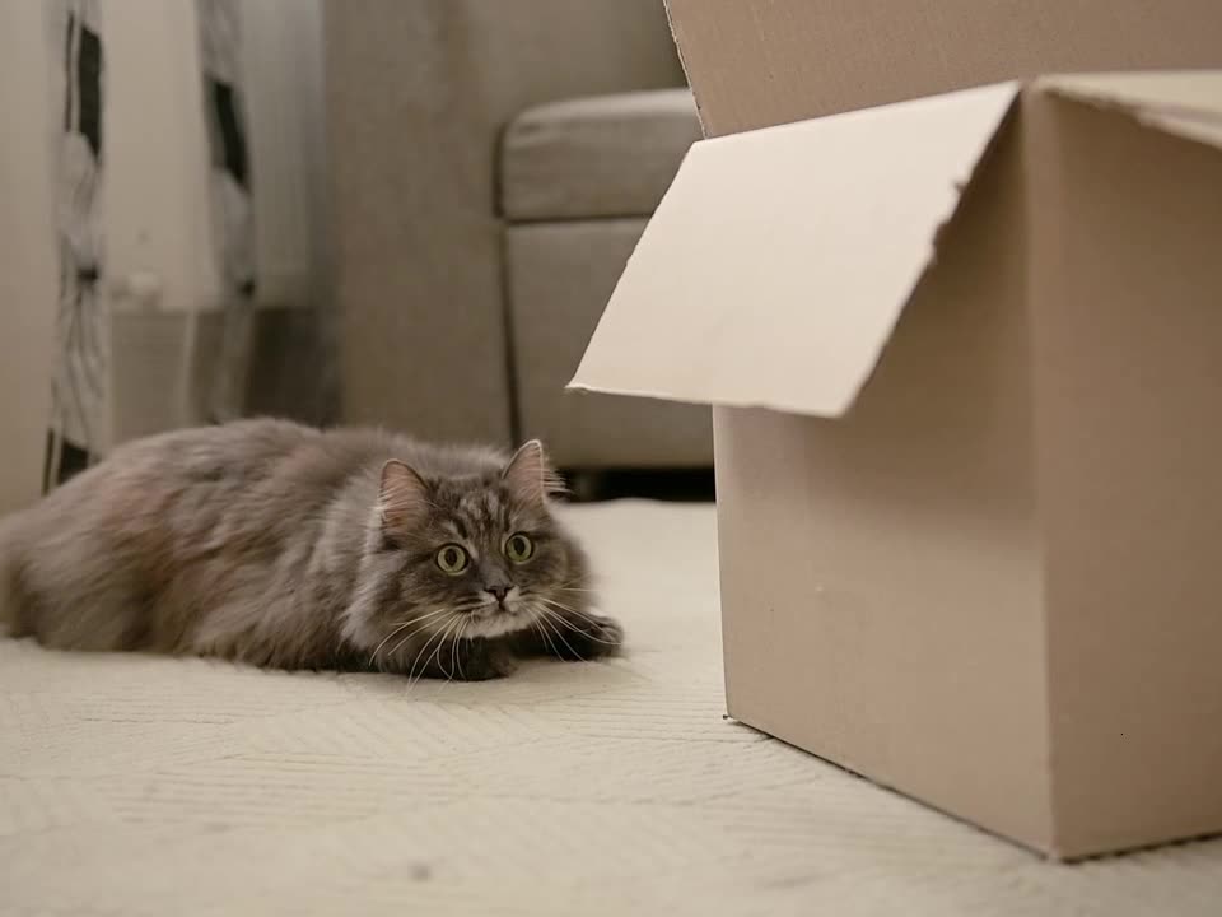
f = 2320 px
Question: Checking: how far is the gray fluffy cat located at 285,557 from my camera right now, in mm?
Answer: approx. 1561 millimetres

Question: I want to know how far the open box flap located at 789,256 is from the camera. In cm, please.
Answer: approx. 114.9 centimetres

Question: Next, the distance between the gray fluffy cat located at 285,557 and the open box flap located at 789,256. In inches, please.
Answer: approx. 21.3 inches

